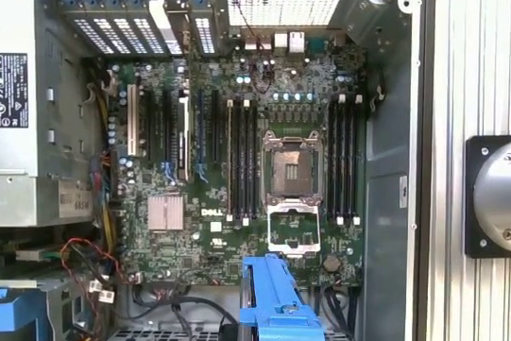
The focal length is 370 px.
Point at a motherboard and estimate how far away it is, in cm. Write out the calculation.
Pixel: (238, 147)
Endpoints: (112, 164), (362, 166)
Size in the image = sqrt((362 - 112)**2 + (166 - 164)**2) = 250 px
Physical size ~ 31.3 cm
Depth = focal length * physical size / size in the image = 370 * 31.3 / 250 = 46.3 cm
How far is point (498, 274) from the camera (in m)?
0.492
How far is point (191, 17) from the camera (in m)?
0.359
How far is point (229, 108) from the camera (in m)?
0.443
